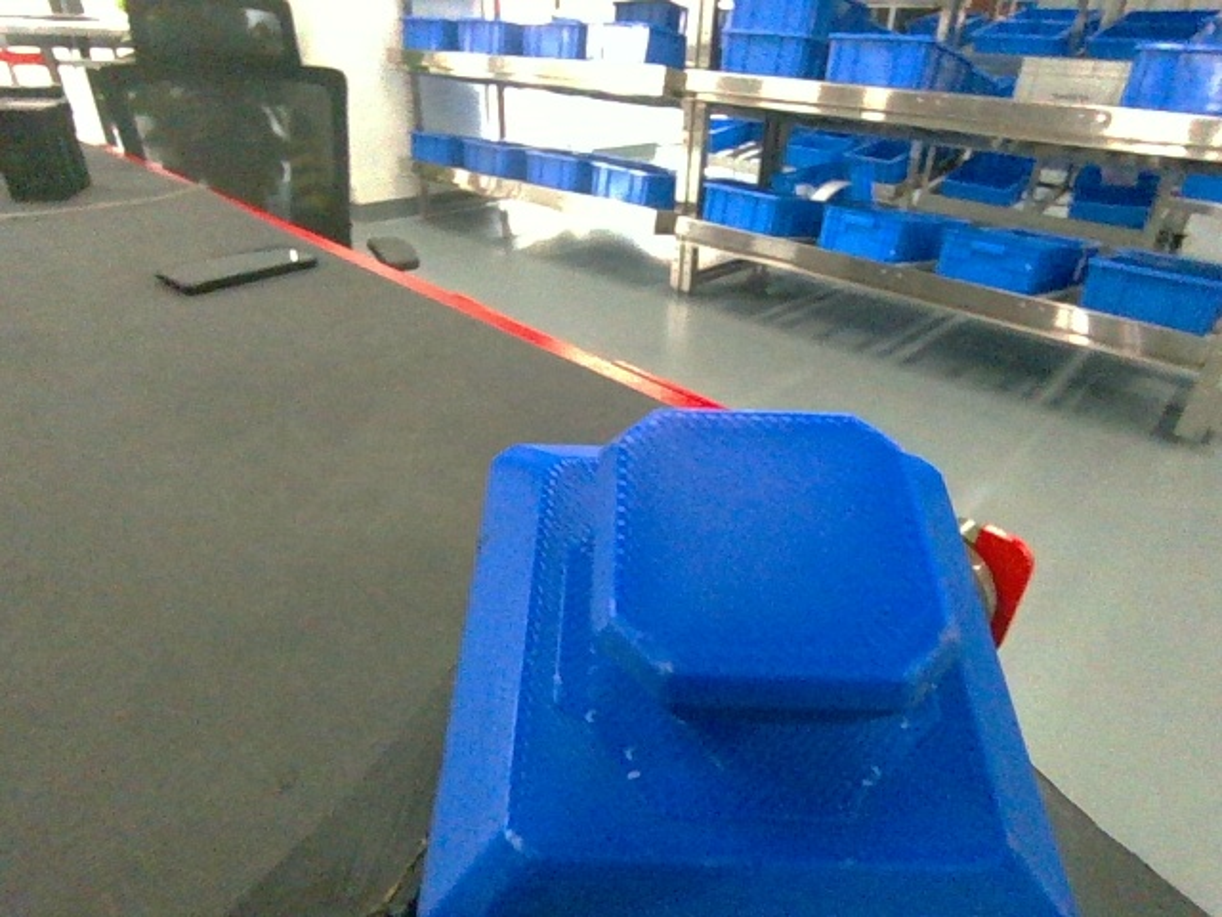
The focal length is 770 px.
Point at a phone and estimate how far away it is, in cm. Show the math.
Pixel: (237, 270)
Opposite edges: (167, 284), (314, 254)
Size in the image = √((314 − 167)² + (284 − 254)²) = 150 px
Real size ≈ 17.5 cm
Depth = focal length × real size ÷ size in the image = 770 × 17.5 ÷ 150 = 89.8 cm
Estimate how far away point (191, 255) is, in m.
0.986
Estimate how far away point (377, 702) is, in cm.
36.1
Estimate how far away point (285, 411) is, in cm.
62.3
